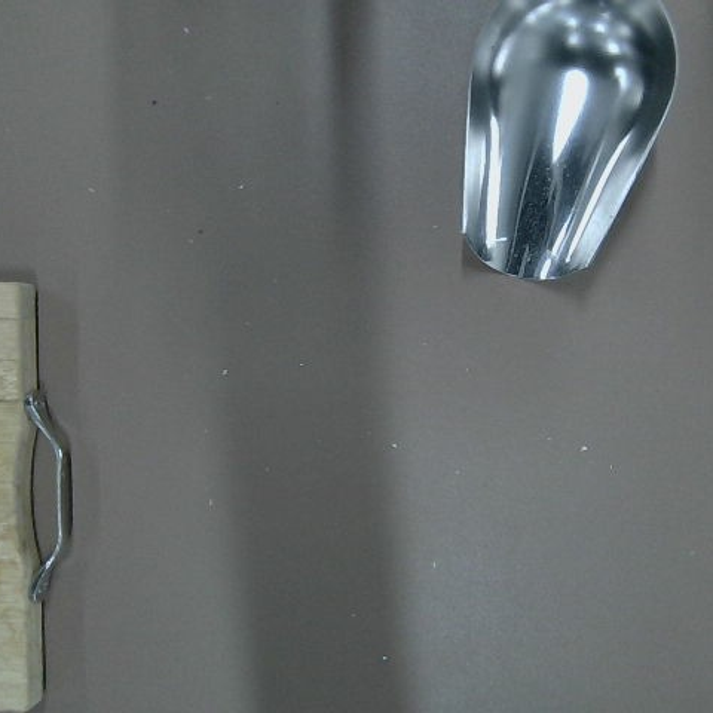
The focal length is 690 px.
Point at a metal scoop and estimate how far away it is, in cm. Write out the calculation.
Location: (572, 75)
Opposite edges: (468, 133), (652, 142)
Apparent size = √((652 − 468)² + (142 − 133)²) = 184 px
Real size ≈ 9.1 cm
Depth = focal length × real size / apparent size = 690 × 9.1 / 184 = 34.1 cm
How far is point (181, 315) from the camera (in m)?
0.384
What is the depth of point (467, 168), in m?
0.350
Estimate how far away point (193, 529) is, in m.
0.387
